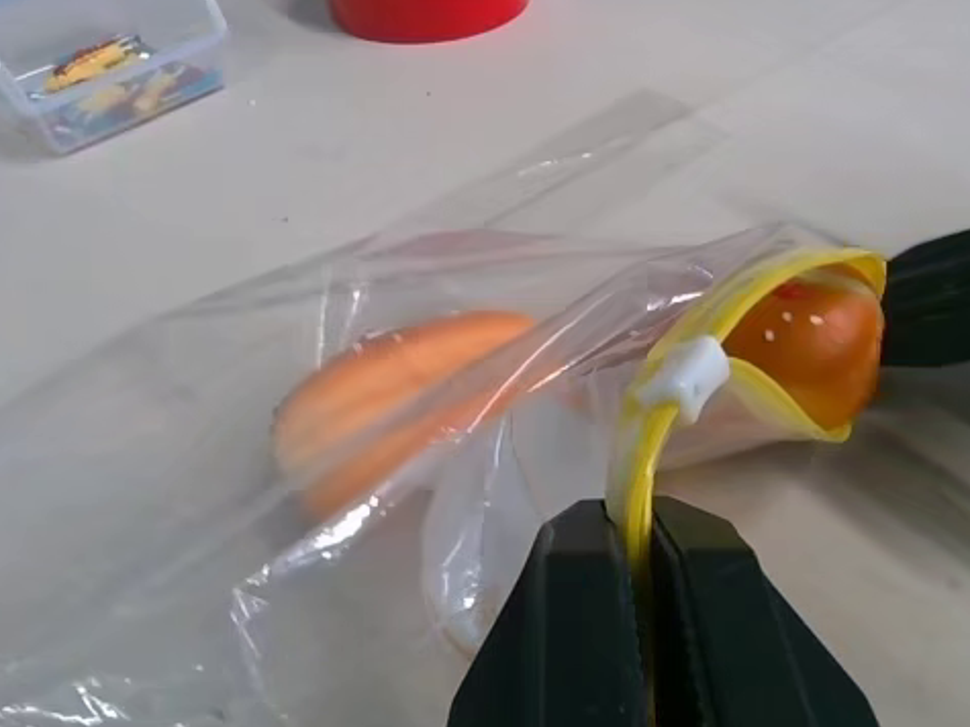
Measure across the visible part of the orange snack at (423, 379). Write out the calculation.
True span ≈ 7.2 cm
Edge pixels: (283, 468), (523, 317)
Apparent span = √((523 − 283)² + (468 − 317)²) = 284 px
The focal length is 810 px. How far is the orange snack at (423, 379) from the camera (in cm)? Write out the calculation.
Distance = focal length × true span / apparent span = 810 × 7.2 / 284 = 20.5 cm
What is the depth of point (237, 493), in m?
0.211
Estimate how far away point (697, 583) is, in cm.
7.3
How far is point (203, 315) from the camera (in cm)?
26.0
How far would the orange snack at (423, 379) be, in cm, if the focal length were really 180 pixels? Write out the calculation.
Distance = focal length × true span / apparent span = 180 × 7.2 / 284 = 4.6 cm
